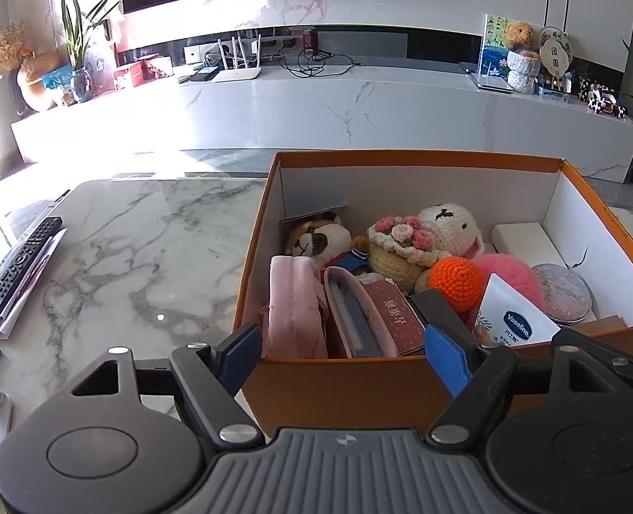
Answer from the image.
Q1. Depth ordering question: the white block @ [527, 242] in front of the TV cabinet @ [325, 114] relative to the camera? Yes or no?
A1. yes

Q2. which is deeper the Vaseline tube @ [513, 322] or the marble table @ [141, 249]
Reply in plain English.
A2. It's the marble table.

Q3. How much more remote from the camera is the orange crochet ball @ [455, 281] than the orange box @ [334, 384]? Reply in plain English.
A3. 7.0 centimetres.

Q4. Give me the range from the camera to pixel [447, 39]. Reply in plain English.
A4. Looks like 128.0 centimetres.

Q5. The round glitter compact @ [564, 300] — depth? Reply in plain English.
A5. 25.8 centimetres from the camera.

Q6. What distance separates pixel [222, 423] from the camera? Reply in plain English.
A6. The depth is 6.7 centimetres.

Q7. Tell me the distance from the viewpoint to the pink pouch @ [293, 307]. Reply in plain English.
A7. 18.1 centimetres or so.

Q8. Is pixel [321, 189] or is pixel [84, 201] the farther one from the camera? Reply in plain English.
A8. The more distant is pixel [84, 201].

